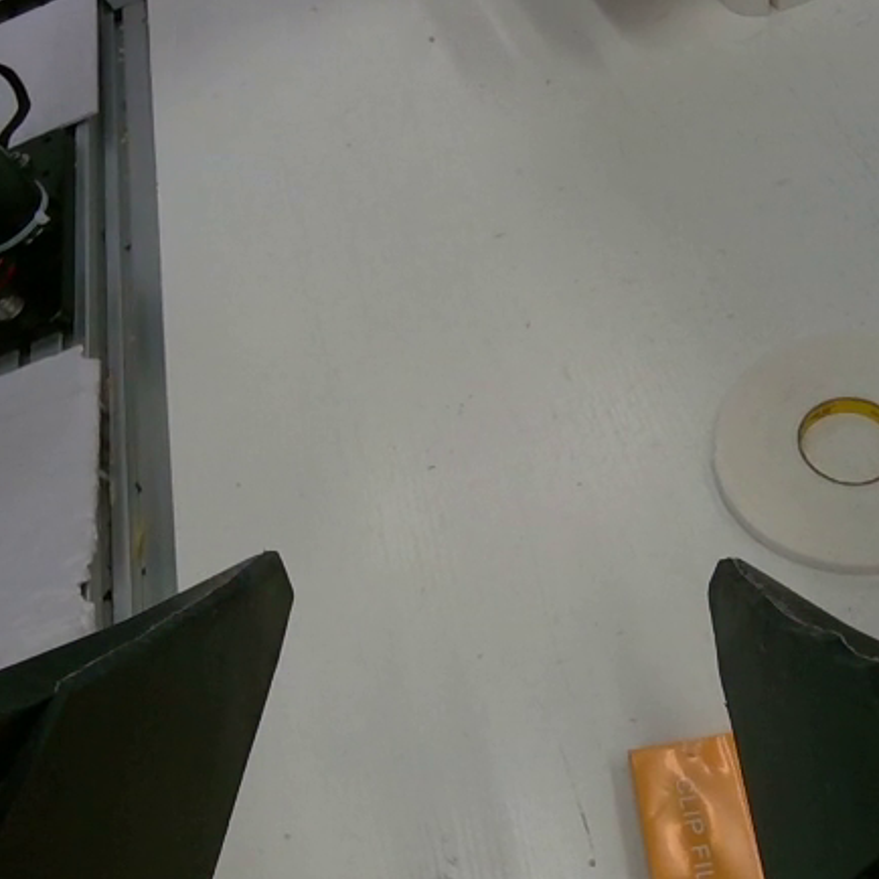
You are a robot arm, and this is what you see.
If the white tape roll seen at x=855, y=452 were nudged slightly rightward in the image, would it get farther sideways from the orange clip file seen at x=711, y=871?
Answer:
yes
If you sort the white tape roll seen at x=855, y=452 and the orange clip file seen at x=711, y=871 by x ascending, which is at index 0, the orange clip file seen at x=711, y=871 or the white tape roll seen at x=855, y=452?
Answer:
the orange clip file
